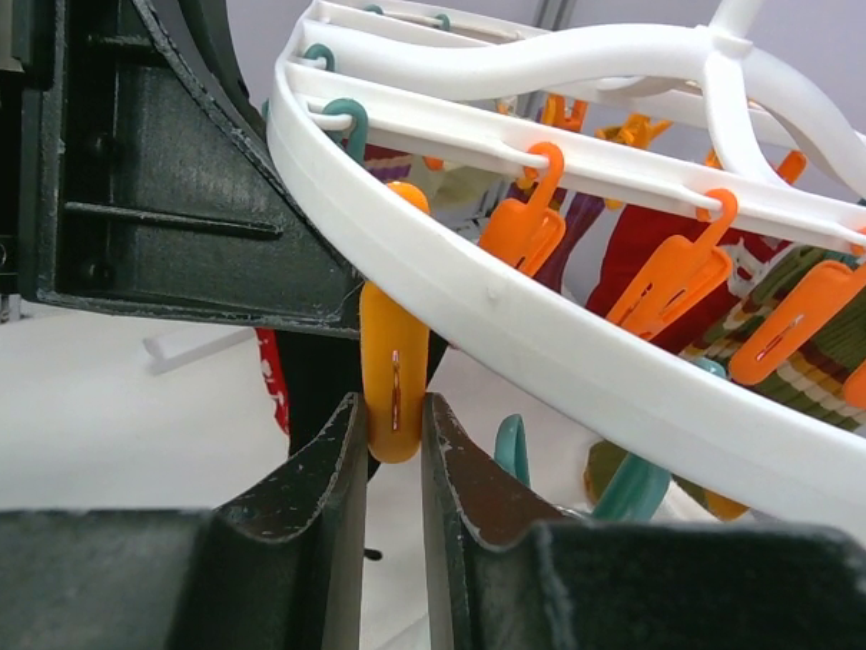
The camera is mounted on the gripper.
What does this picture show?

A dark two-fingered gripper is holding an orange clip beside a white plastic hanging rack with more clips and some fabric items on it.

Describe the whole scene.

A white plastic drying hanger with a curved rim fills the upper right, with orange and teal clips hanging from it and colourful knitted or cloth items behind. Dark gripper fingers reach up from the bottom and pinch an orange clip, and a black plastic part sits at the upper left. The background is a pale wall and a white surface.

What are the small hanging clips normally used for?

Holding laundry up to dry

